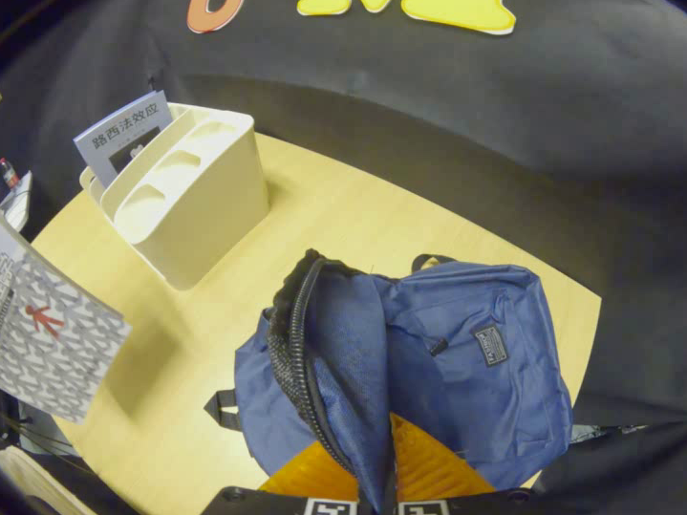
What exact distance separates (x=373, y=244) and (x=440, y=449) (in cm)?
37.2

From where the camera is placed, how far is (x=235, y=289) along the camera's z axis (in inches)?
16.48

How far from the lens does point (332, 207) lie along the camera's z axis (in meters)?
0.491

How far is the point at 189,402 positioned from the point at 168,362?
0.073 meters

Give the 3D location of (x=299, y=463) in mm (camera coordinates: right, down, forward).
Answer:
(-18, 80, 87)

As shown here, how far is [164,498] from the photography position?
0.249 metres

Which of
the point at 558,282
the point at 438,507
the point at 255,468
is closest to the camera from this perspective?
the point at 438,507

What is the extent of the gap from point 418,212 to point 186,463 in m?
0.531

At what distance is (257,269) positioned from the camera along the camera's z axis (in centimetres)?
43.4

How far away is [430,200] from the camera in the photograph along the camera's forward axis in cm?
48.6

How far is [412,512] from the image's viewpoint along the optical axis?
0.053 meters

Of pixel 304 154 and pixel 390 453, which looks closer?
pixel 390 453

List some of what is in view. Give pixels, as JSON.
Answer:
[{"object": "bookshelf", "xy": [186, 194]}, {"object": "blue schoolbag", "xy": [464, 357]}]

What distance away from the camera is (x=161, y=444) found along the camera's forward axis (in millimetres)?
297

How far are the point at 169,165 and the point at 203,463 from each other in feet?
1.428

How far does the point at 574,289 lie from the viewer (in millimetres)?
387

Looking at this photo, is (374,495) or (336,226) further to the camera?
(336,226)

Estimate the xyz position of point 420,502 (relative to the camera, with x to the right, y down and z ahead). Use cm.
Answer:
(1.9, 7.3, 5.7)
